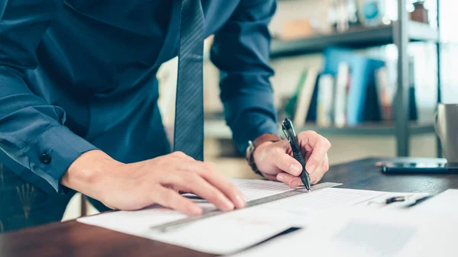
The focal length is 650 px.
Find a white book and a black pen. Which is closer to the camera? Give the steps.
White book: at (305, 98), depth ≈ 210.8 cm
Black pen: at (296, 150), depth ≈ 113.9 cm
Comparison: 113.9 < 210.8
Closer to the camera: black pen
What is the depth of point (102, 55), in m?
1.259
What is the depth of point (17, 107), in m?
1.060
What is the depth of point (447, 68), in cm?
203.3
